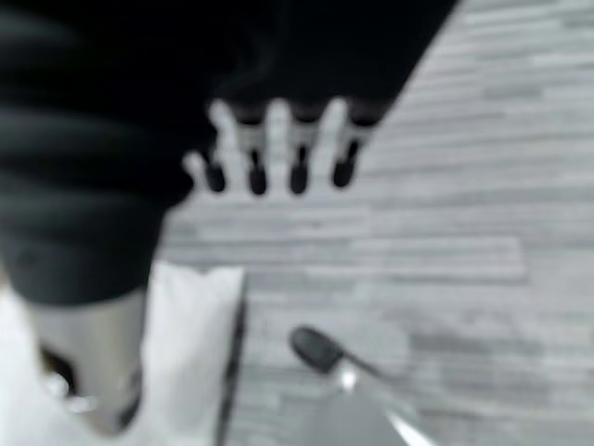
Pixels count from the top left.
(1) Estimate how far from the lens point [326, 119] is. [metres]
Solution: It's 0.704 metres away.
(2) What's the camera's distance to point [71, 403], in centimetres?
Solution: Looks like 10.9 centimetres.
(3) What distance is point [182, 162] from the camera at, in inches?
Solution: Roughly 3.0 inches from the viewpoint.
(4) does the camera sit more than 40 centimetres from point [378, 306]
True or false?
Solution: true
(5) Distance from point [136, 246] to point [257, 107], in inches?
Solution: Straight line: 2.3 inches.
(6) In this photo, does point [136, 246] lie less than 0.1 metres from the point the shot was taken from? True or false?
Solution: true
